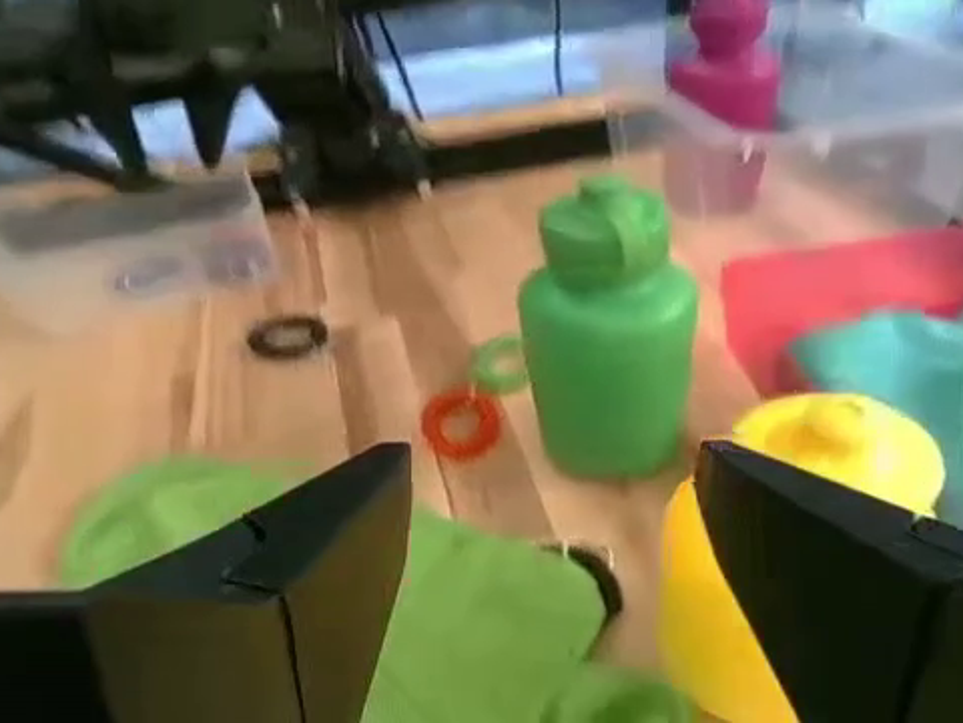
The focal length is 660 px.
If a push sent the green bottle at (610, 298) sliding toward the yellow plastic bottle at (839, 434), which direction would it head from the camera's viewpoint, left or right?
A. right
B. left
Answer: A
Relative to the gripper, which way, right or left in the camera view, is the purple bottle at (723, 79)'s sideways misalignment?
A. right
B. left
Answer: A
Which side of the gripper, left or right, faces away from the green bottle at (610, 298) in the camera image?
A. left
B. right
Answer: A
